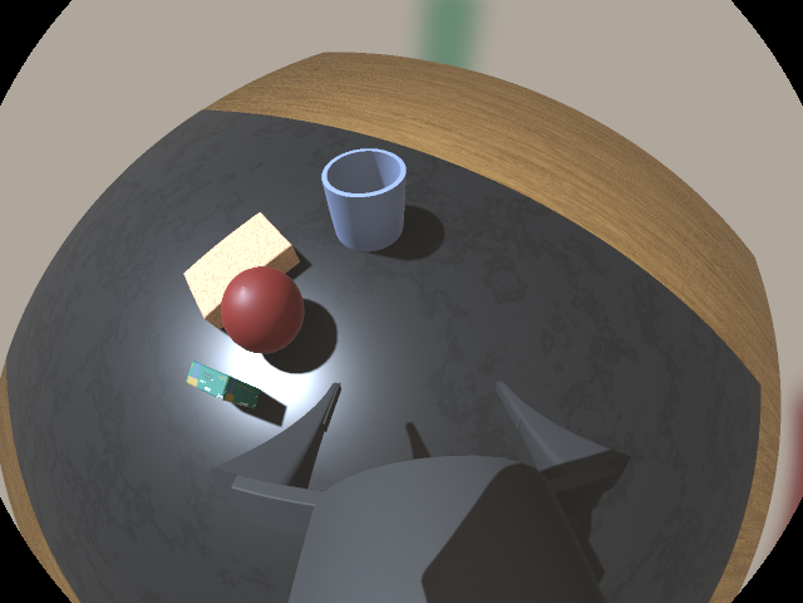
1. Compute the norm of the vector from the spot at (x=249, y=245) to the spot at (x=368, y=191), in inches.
5 in
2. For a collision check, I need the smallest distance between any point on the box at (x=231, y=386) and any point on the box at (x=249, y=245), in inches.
2 in
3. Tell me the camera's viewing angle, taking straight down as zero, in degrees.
27°
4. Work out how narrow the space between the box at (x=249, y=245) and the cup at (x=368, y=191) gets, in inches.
2 in
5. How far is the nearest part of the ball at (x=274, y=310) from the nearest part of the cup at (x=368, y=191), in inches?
3 in
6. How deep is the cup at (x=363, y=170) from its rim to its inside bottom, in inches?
3 in
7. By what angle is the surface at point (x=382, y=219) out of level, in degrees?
89°
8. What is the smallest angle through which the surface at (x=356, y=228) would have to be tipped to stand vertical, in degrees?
1°
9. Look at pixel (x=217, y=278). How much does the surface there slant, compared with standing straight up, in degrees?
90°
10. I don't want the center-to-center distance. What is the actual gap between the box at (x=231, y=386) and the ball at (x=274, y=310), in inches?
1 in
